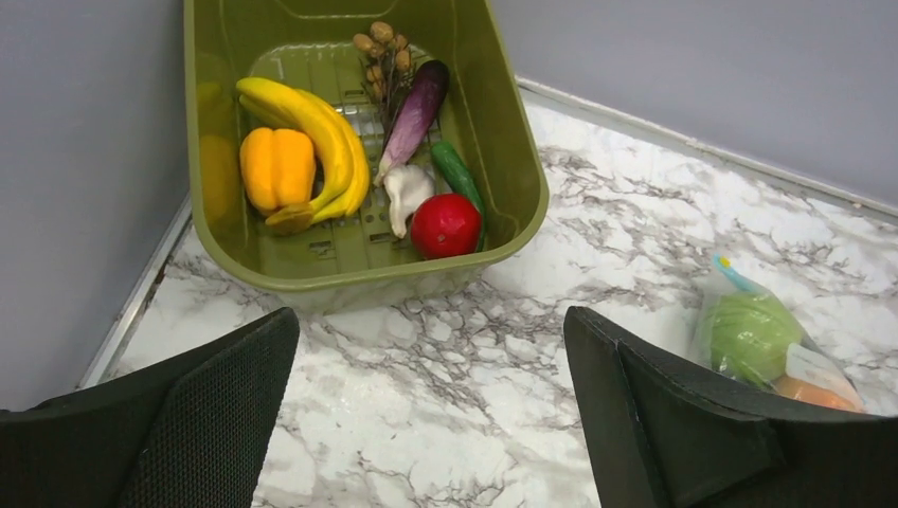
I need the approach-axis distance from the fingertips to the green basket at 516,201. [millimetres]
239 mm
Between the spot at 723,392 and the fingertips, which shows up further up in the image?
the fingertips
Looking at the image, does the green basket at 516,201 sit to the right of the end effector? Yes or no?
yes
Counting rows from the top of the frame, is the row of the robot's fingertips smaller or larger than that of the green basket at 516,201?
larger
